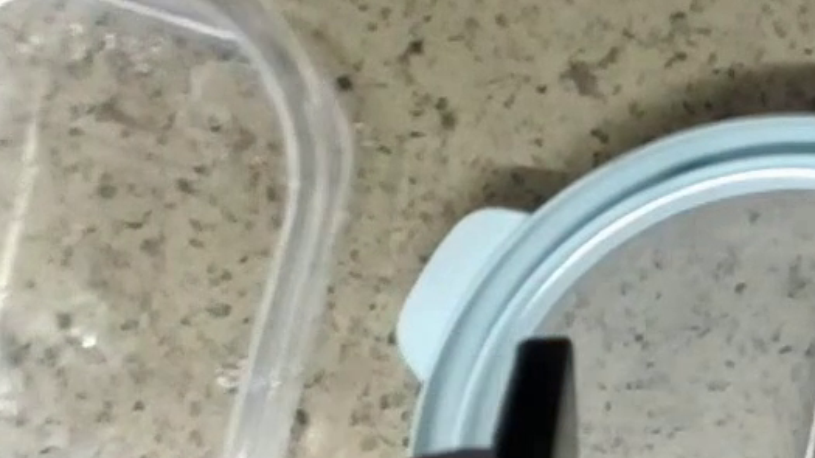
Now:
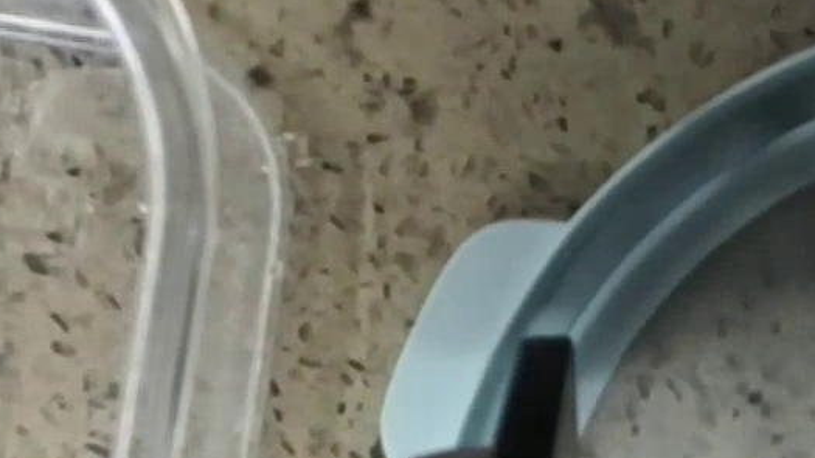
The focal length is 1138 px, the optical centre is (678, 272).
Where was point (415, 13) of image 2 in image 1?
[452, 55]
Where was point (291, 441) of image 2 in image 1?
[337, 323]
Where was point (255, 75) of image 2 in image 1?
[341, 81]
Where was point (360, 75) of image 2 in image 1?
[411, 91]
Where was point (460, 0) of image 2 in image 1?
[482, 51]
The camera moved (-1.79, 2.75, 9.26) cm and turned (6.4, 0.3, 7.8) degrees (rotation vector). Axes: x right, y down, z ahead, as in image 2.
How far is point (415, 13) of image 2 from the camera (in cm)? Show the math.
In image 1: (452, 55)
Lens distortion: small
With the camera's turn undone = (452, 55) rotated by (-6.4, -0.3, -7.8) degrees = (430, 216)
Shift in y = 216 - 13 = 203 px
Pixels from centre = 216 - 272 = -56 px
Depth = (focal length * move down - pixels from centre * move ahead) / shift = (1138 * 2.75 - (-56) * 9.26) / 203 = (3129.5 - (-518.56)) / 203 = 3648.06 / 203 = 18.0 cm
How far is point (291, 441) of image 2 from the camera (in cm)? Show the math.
In image 1: (337, 323)
Lens distortion: small
With the camera's turn undone = (337, 323) rotated by (-6.4, -0.3, -7.8) degrees = (345, 499)
Shift in y = 499 - 441 = 58 px
Pixels from centre = 499 - 272 = 227 px
Depth = (focal length * move down - pixels from centre * move ahead) / shift = (1138 * 2.75 - 227 * 9.26) / 58 = (3129.5 - 2102.02) / 58 = 1027.48 / 58 = 17.7 cm
